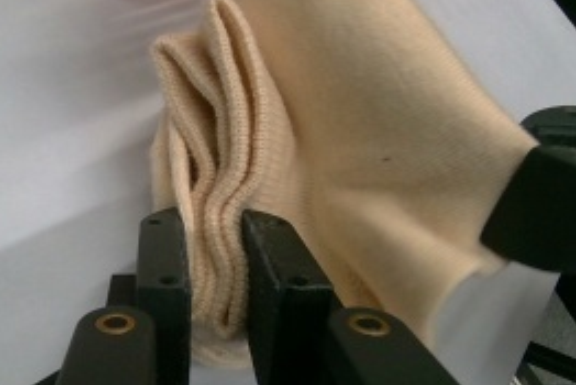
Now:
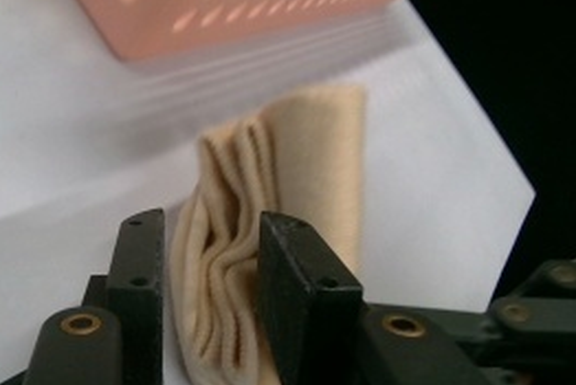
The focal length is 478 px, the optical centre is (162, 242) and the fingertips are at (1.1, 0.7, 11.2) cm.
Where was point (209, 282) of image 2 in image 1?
[203, 223]
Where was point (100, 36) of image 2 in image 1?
out of view
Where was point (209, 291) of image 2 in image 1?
[203, 234]
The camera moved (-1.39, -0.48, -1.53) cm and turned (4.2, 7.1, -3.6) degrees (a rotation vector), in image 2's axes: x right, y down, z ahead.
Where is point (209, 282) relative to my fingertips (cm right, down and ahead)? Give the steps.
Same point in image 1: (203, 223)
Lens distortion: small
Without the rotation = (203, 223) rotated by (-4.2, -7.1, 3.6) degrees = (144, 259)
Shift in x = 144 - 209 = -65 px
Pixels from centre = 144 - 162 = -18 px
Depth = (focal length * move right - pixels from centre * move ahead) / shift = (478 * (-1.39) - (-18) * (-1.53)) / (-65) = (-664.42 - 27.54) / (-65) = -691.96 / (-65) = 10.6 cm
Right of the camera = (x - centre x) * depth / focal length = (209 - 162) * 10.6 / 478 = 1.0 cm
Down from the camera = (y - centre y) * depth / focal length = (282 - 242) * 10.6 / 478 = 0.9 cm
From the fingertips = (right, down, depth) - fingertips = (1.0, 0.9, 10.6) - (1.1, 0.7, 11.2) = (-0.1, 0.2, -0.6) cm
Between the fingers? yes
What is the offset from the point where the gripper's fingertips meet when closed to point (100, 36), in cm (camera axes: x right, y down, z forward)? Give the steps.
Same point in image 1: out of view, so can't triangulate
Depth by eye ~ 15.7 cm
Right of the camera = (x - centre x) * depth / focal length = (100 - 162) * 15.7 / 478 = -2.0 cm
Down from the camera = (y - centre y) * depth / focal length = (36 - 242) * 15.7 / 478 = -6.8 cm
From the fingertips = (right, down, depth) - fingertips = (-2.0, -6.8, 15.7) - (1.1, 0.7, 11.2) = (-3.1, -7.5, 4.5) cm
Between the fingers? no
